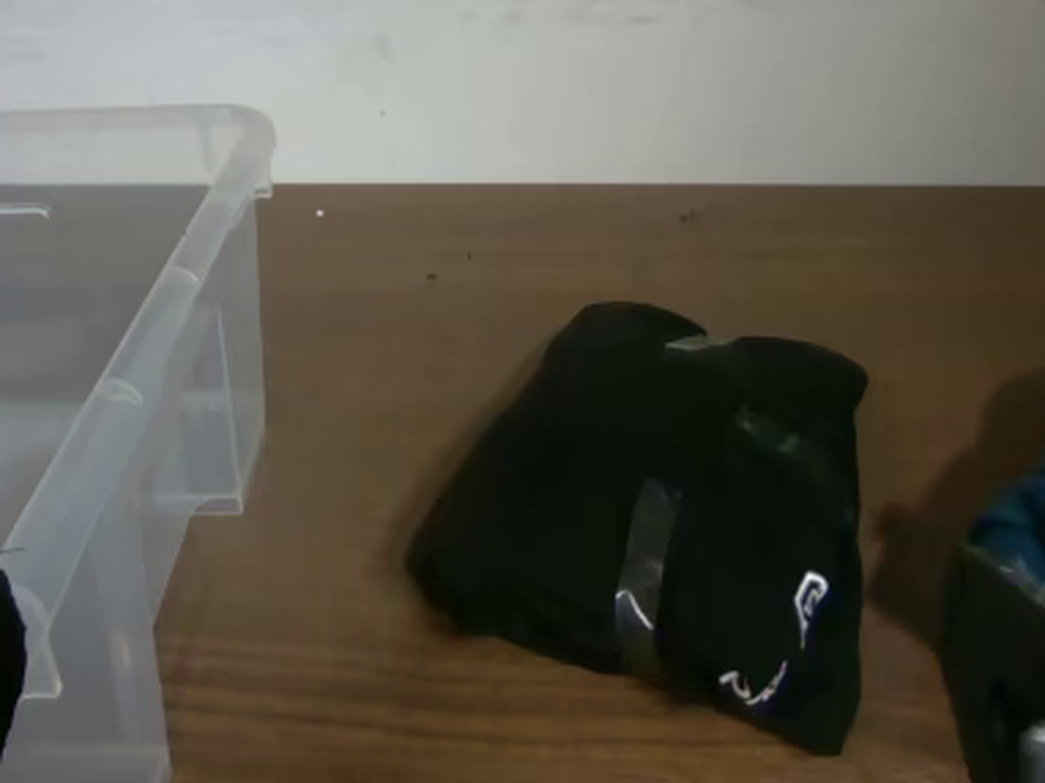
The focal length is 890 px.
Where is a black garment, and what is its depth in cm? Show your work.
Location: (652, 409)
Endpoints: (485, 435), (860, 564)
Span in pixels = sqrt((860 - 485)^2 + (564 - 435)^2) = 397 px
Actual span ≈ 12.9 cm
Depth = focal length * actual span / span in pixels = 890 * 12.9 / 397 = 28.9 cm
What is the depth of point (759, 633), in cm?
25.1
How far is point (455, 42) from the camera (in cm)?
58.8
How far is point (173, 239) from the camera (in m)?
0.371
